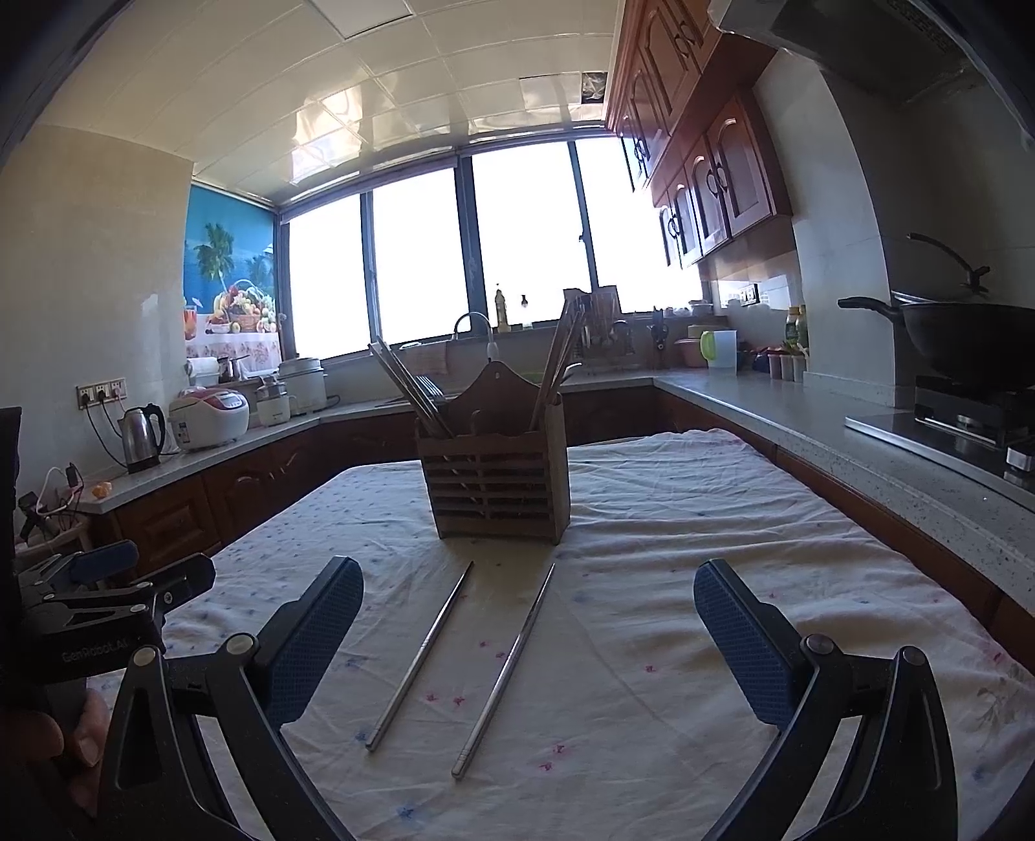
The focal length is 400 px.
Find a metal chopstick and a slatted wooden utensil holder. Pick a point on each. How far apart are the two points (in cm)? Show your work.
Metal chopstick: pixel (472, 742), depth: about 16.6 cm
Slatted wooden utensil holder: pixel (497, 480), depth: about 39.8 cm
Difference in the image plane: about 12.1 cm
Depth difference = 39.8 - 16.6 = 23.2 cm
Straight-line distance = sqrt(difference in the image plane^2 + depth difference^2) = sqrt(12.1^2 + 23.2^2) = 26.2 cm
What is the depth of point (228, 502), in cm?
104.2
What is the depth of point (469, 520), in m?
0.42
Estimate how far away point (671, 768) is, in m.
0.13
